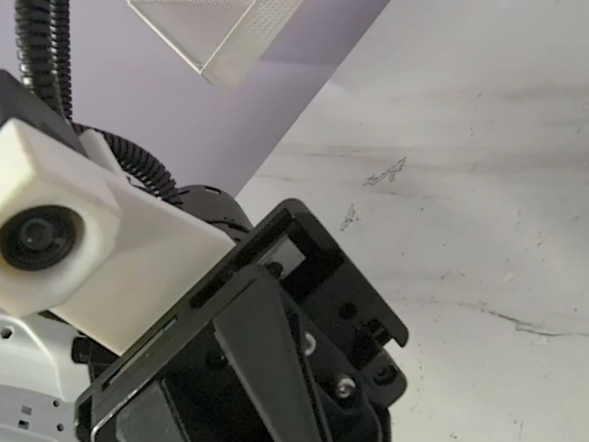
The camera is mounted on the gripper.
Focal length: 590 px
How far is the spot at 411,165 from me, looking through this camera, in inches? about 23.1 inches
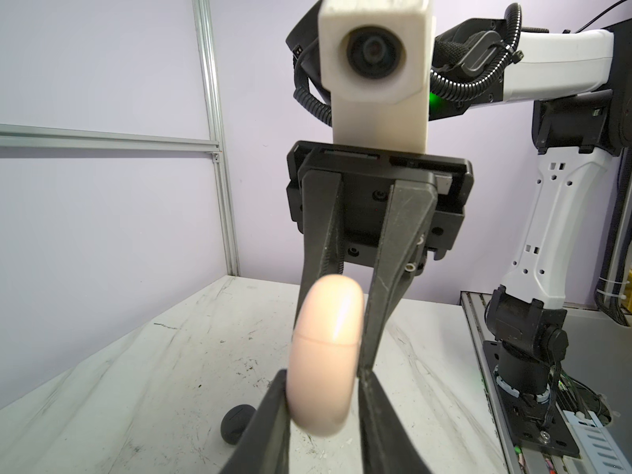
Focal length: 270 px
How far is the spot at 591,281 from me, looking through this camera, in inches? about 23.6 inches
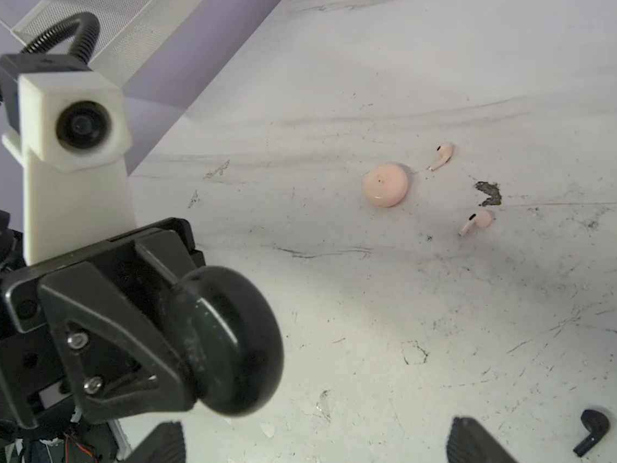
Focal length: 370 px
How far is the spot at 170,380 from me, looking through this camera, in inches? about 4.9 inches
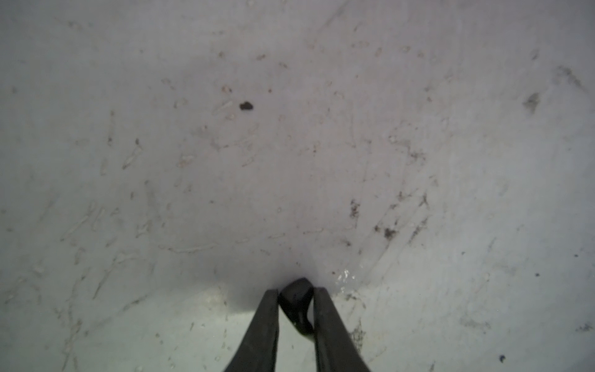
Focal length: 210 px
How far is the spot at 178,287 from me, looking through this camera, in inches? about 3.6 inches
